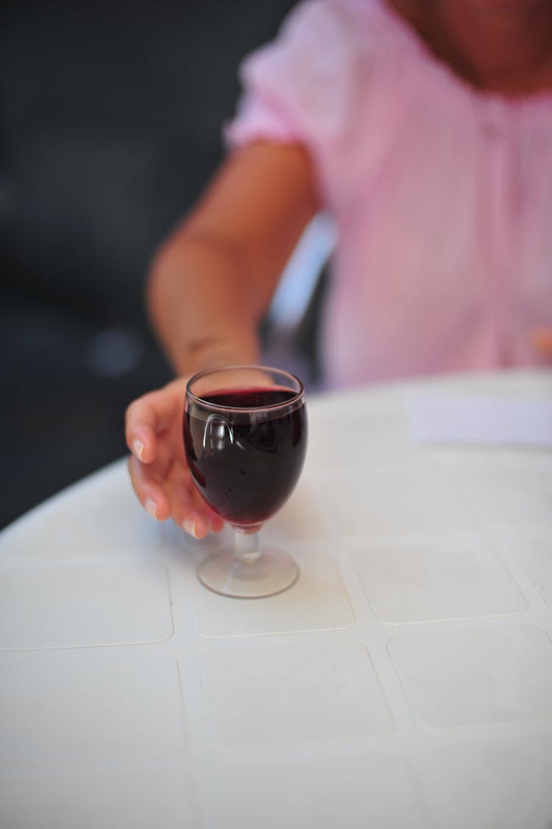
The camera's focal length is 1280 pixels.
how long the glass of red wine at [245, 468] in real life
Based on the photo, the length of the glass of red wine at [245, 468] is estimated at 5.0 in.

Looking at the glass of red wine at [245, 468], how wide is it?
From the image, the width of the glass of red wine at [245, 468] is estimated at 2.4 in.

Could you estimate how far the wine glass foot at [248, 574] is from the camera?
In this image, the depth of the wine glass foot at [248, 574] is roughly 28.2 in.

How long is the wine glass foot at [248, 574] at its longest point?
The actual length of the wine glass foot at [248, 574] is close to 2.2 in.

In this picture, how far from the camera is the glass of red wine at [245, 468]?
The camera's distance to the glass of red wine at [245, 468] comes out to 27.2 in.

